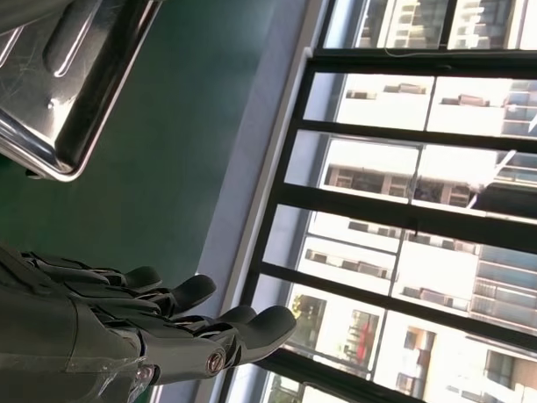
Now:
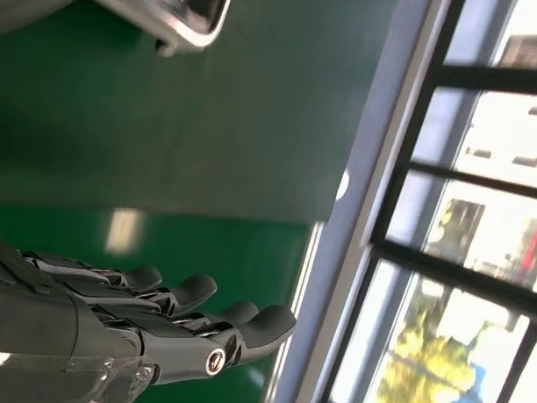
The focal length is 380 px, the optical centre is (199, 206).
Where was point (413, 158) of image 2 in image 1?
[265, 259]
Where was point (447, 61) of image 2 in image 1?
[286, 181]
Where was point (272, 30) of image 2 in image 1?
[134, 164]
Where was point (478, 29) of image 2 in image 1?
[306, 160]
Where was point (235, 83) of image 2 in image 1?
[100, 206]
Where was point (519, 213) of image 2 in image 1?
[349, 309]
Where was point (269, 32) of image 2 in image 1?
[132, 166]
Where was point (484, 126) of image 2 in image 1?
[318, 235]
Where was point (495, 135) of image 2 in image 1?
[327, 242]
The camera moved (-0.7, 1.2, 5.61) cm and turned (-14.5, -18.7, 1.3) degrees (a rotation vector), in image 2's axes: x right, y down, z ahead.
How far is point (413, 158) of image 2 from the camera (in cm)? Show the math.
Same point in image 1: (265, 259)
Lens distortion: small
Corrected for the turn = (265, 259) rotated by (14.5, 18.7, -1.3) degrees = (406, 159)
Shift in x = 406 - 413 = -7 px, too small to triangulate
Depth ≈ 222.3 cm
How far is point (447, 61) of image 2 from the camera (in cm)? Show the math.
Same point in image 1: (286, 181)
Lens distortion: small
Corrected for the turn = (286, 181) rotated by (14.5, 18.7, -1.3) degrees = (441, 64)
Shift in x = 441 - 447 = -6 px, too small to triangulate
Depth ≈ 216.3 cm
